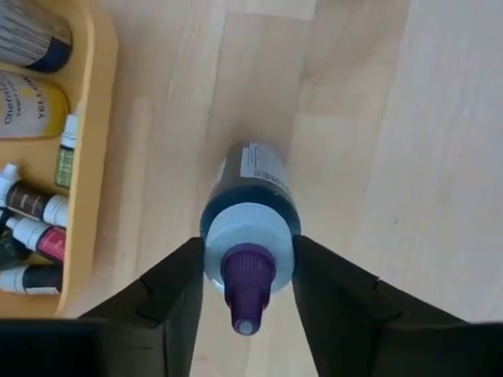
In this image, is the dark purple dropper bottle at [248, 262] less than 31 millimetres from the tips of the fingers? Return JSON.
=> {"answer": true}
